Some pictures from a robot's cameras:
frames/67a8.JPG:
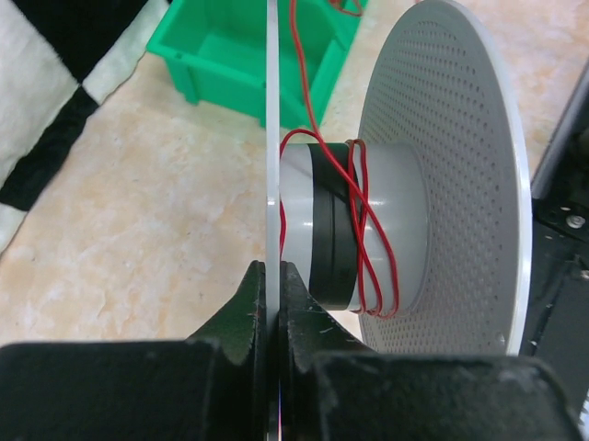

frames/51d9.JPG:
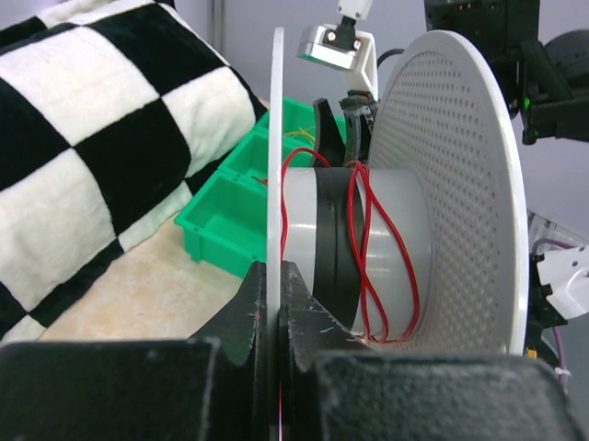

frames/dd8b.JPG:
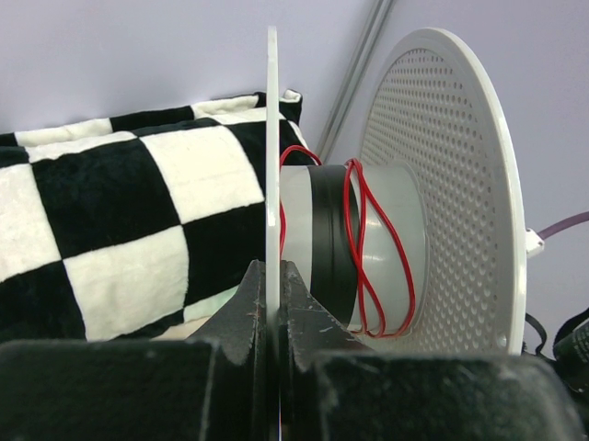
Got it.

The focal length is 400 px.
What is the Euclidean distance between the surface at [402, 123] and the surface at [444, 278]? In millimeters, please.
Somewhere around 82 mm.

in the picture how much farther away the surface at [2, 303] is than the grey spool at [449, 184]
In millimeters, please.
by 261 mm

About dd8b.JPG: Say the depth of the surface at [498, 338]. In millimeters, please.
Around 132 mm.

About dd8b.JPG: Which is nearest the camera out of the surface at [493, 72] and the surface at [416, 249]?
The surface at [416, 249], by the look of it.

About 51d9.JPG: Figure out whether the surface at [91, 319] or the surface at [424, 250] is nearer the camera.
The surface at [424, 250] is nearer the lens.

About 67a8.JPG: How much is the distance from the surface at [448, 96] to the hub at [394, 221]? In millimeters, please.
Approximately 51 mm.

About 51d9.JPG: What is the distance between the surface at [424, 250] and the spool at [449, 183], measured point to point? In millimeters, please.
29 mm

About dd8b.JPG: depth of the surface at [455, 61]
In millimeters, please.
Looks like 154 mm.

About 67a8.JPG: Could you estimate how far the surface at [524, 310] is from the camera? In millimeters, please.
It's about 112 mm away.

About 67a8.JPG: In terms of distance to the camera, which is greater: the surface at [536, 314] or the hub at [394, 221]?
Farther: the surface at [536, 314]

